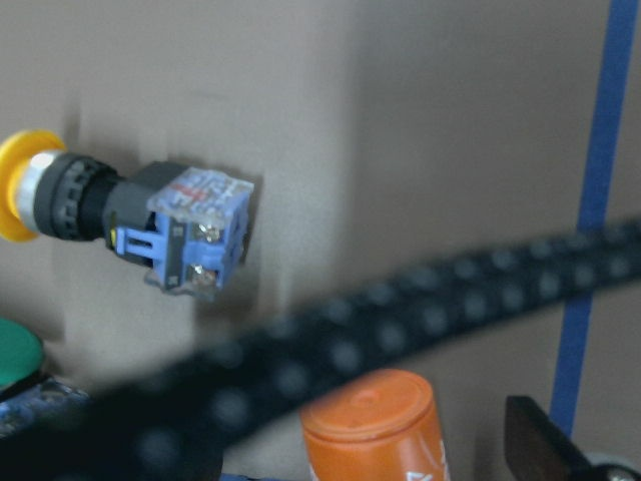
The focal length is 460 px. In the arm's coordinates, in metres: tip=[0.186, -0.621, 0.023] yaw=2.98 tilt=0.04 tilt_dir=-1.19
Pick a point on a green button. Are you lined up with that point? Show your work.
Green button: at (21, 348)
Where the gripper would land: (359, 409)
Error right in the picture ≈ -0.129 m
Error up in the picture ≈ 0.019 m
Picture right, in the arm's axes = (cos(yaw), sin(yaw)) = (cos(2.98), sin(2.98)) = (-0.987, 0.161)
Picture up, in the arm's axes = (-sin(yaw), cos(yaw)) = (-0.161, -0.987)
Move = error right × picture right + error up × picture up = -0.129 × (-0.987, 0.161) + 0.019 × (-0.161, -0.987) = (0.124, -0.040) m
Target = tip + move = (0.186, -0.621) + (0.124, -0.040) = (0.310, -0.661) m
Distance to move = √(0.124² + (-0.040)²) = 0.130 m
Lined up (within 0.02 m)? 0.130 ≥ 0.02, so no
